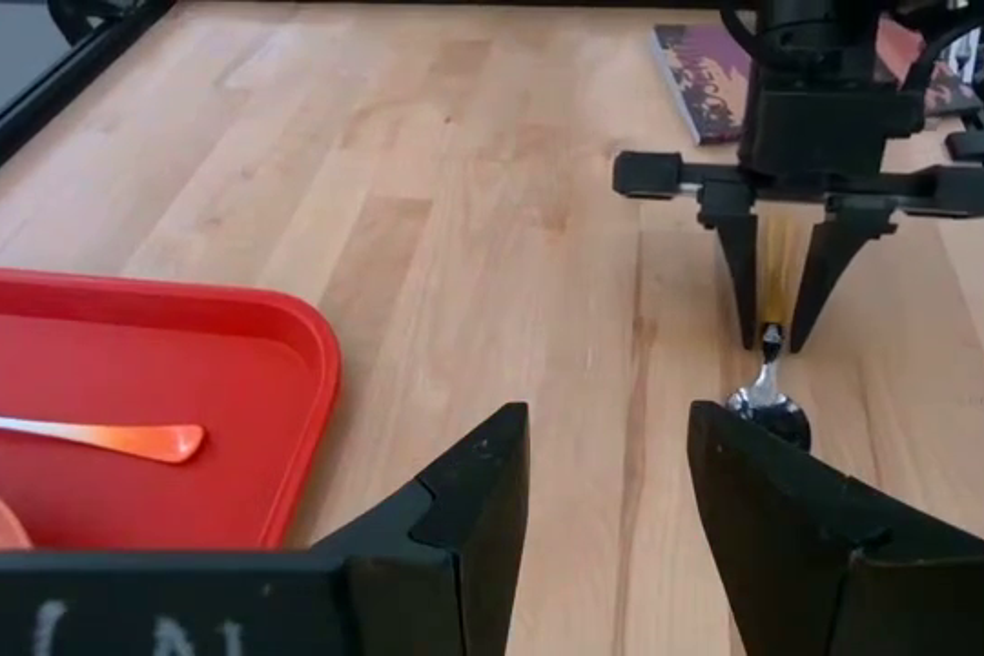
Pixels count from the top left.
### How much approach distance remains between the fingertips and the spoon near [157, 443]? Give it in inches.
6.7 in.

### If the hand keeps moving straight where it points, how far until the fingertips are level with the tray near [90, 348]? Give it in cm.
22.6 cm.

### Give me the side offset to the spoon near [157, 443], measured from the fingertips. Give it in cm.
Left: 21.5 cm.

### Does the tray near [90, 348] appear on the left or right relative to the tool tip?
Left.

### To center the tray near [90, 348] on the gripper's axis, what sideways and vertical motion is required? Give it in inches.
Left: 11.2 in; down: 2.8 in.

